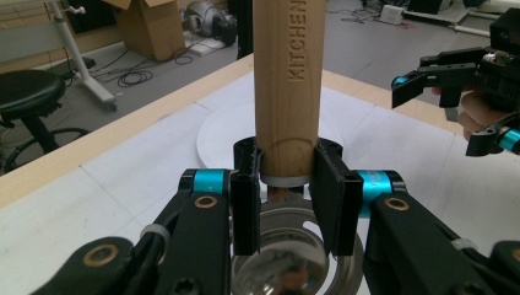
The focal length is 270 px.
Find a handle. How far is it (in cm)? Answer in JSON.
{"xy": [288, 79], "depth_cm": 8.5}
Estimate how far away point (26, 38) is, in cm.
144.6
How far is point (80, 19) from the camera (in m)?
2.065
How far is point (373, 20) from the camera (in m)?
2.894
